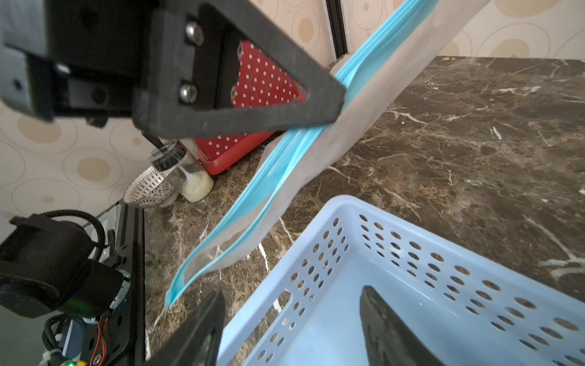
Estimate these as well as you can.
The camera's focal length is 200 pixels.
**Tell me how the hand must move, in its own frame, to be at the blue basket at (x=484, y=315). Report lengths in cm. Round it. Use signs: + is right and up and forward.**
[14, -6, 3]

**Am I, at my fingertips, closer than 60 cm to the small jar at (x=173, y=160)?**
yes

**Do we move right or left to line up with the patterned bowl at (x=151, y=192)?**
left

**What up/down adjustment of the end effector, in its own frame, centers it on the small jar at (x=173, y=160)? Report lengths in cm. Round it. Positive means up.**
-4

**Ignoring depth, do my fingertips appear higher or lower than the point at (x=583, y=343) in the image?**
higher

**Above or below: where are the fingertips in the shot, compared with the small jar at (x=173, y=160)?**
below

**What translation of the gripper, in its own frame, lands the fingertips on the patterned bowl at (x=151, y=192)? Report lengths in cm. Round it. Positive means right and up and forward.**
[-27, -10, 27]

